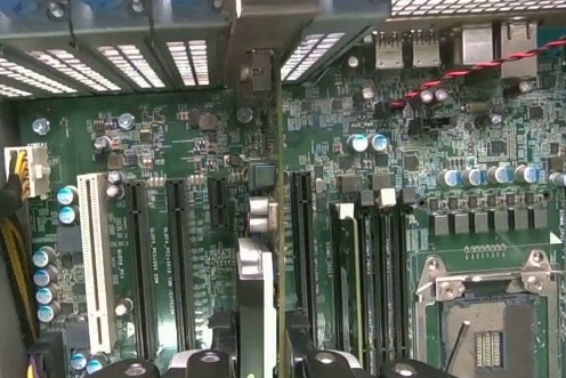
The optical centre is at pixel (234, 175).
Taking the camera as the origin, where is the white connector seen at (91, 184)? Express it as x, y, z in meters along x forward, y right, z down. Answer: (0.210, -0.067, 0.004)
